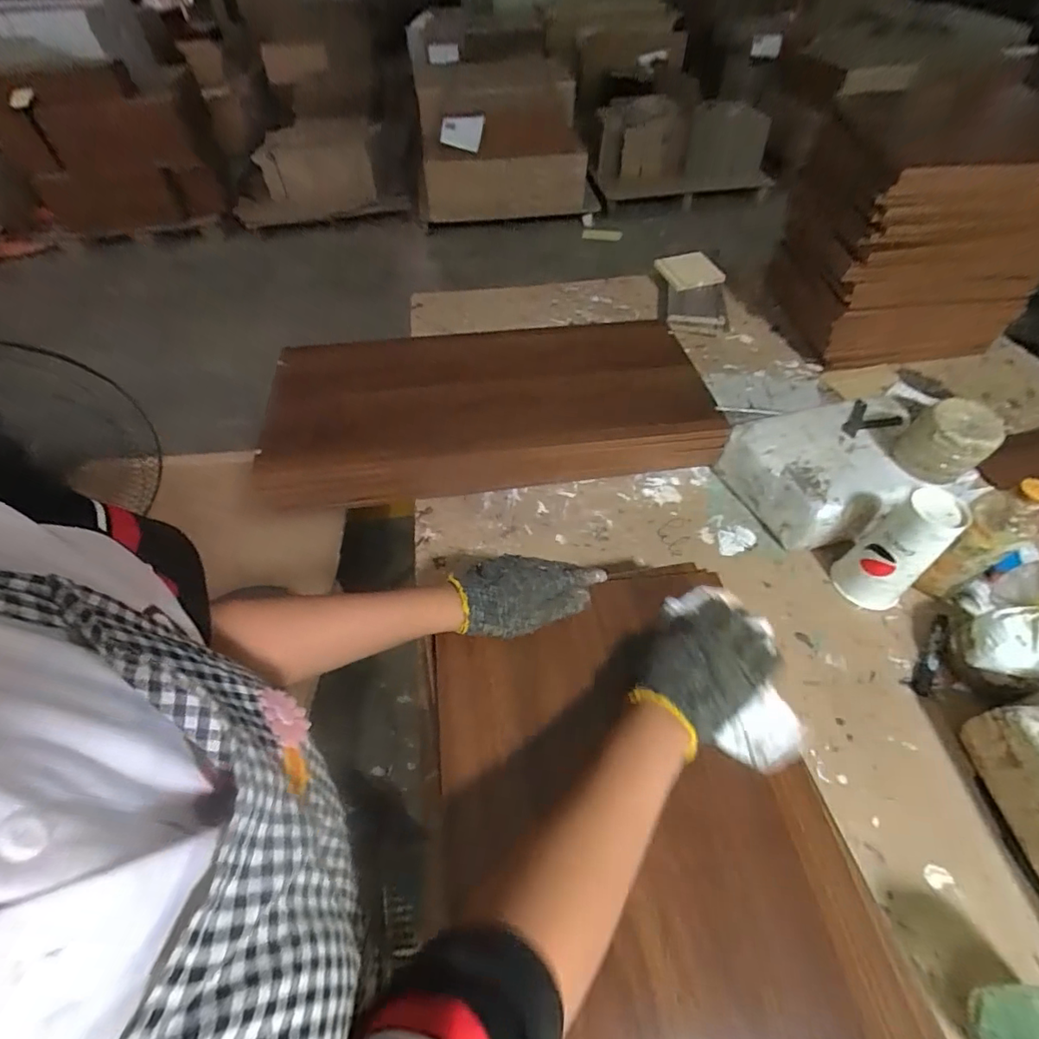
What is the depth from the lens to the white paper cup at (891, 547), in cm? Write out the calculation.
Edge pixels: (953, 493), (848, 601)
Actual size across the view ≈ 18.6 cm
Apparent size = sqrt((953 - 848)^2 + (601 - 493)^2) = 151 px
Focal length ≈ 510 px
Distance from the camera = focal length * actual size / apparent size = 510 * 18.6 / 151 = 62.8 cm
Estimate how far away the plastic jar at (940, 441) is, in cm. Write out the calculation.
Edge pixels: (910, 475), (984, 404)
Actual size across the view ≈ 13.4 cm
Apparent size = sqrt((984 - 910)^2 + (475 - 404)^2) = 103 px
Distance from the camera = focal length * actual size / apparent size = 510 * 13.4 / 103 = 66.3 cm
